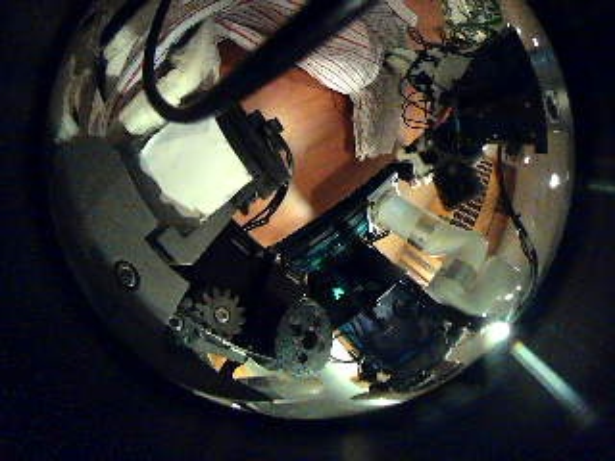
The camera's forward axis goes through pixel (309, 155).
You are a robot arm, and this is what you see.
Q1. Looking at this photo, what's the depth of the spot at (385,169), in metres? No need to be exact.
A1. 0.39 m

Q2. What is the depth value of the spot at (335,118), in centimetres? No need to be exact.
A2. 17 cm

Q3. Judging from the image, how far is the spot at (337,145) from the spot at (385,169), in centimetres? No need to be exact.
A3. 28 cm

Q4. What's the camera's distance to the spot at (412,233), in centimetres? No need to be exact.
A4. 27 cm

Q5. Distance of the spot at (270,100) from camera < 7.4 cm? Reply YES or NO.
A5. NO

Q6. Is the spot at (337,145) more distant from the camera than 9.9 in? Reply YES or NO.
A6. NO

